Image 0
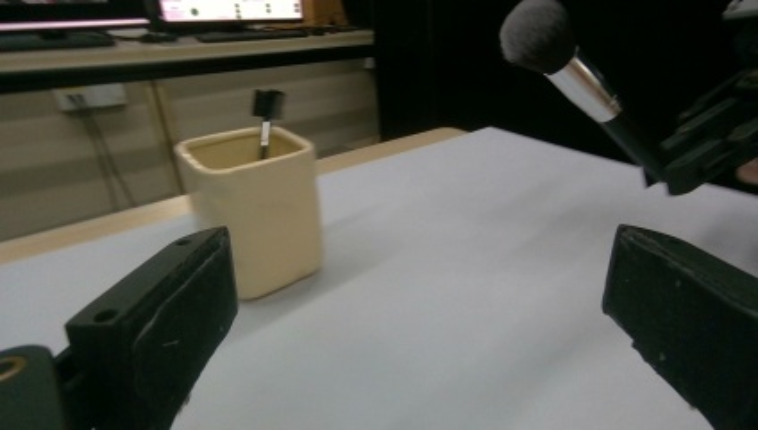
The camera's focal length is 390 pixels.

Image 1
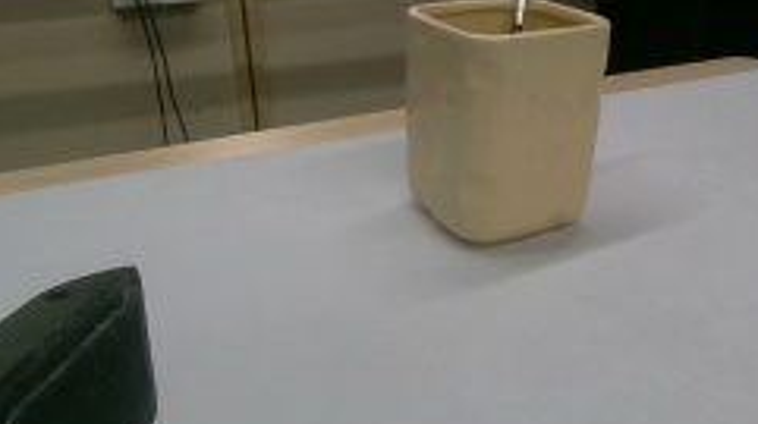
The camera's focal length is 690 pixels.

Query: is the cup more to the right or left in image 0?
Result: left
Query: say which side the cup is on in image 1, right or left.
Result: right
